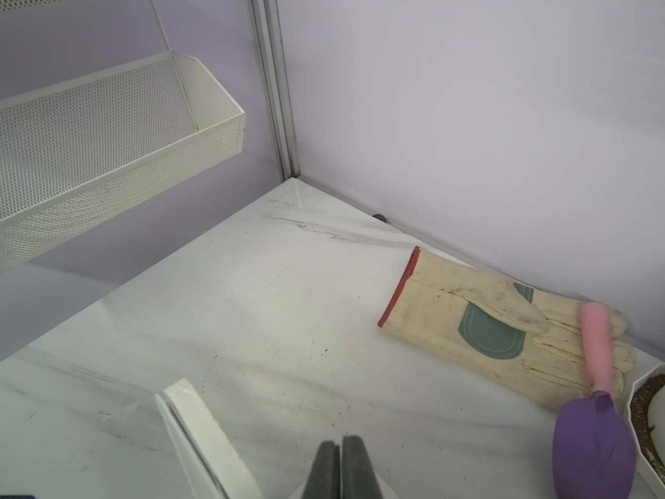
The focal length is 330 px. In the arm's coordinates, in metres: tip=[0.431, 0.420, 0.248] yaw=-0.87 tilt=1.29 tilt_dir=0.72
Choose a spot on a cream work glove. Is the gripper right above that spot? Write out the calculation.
Cream work glove: at (506, 327)
Spot straight below the gripper: below the picture
Gap right in the picture ≈ 0.179 m
Gap up in the picture ≈ 0.198 m
Picture right, in the arm's axes = (cos(yaw), sin(yaw)) = (cos(-0.87), sin(-0.87)) = (0.645, -0.764)
Picture up, in the arm's axes = (-sin(yaw), cos(yaw)) = (0.764, 0.645)
Move = gap right × picture right + gap up × picture up = 0.179 × (0.645, -0.764) + 0.198 × (0.764, 0.645) = (0.267, -0.009) m
New position = tip + move = (0.431, 0.420) + (0.267, -0.009) = (0.698, 0.411) m
Length of the move = √(0.267² + (-0.009)²) = 0.267 m
Lined up (within 0.02 m)? 0.267 ≥ 0.02, so no
